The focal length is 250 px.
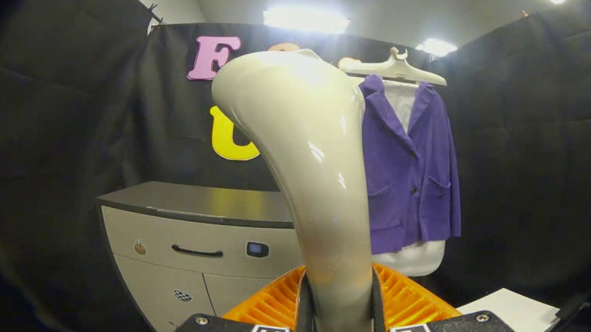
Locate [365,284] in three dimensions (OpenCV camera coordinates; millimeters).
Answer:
(31, 66, 106)

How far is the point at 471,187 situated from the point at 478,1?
241.8 centimetres

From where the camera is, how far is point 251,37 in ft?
4.065

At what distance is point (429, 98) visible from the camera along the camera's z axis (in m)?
0.705

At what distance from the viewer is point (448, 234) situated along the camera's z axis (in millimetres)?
685

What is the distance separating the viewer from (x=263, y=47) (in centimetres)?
125.8

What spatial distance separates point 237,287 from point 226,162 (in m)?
0.805

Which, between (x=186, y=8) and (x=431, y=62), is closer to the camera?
(x=431, y=62)

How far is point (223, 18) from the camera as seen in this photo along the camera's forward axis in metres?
2.508

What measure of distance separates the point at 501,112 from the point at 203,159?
4.642 ft

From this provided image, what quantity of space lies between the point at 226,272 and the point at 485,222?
108.4cm

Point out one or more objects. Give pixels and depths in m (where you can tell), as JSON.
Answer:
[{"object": "purple jacket", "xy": [414, 165], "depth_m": 0.693}, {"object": "steamer", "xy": [314, 176], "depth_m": 0.105}, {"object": "hanger", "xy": [394, 68]}, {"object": "cabinet", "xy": [203, 246], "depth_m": 0.469}]

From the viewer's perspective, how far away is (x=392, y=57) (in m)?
0.761

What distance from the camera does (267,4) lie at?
7.398 feet

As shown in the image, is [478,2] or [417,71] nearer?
[417,71]

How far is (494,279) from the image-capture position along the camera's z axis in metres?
0.762

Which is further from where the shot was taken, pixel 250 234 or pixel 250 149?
pixel 250 149

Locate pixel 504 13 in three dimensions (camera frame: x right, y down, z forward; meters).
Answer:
(2.226, -1.990, 1.553)
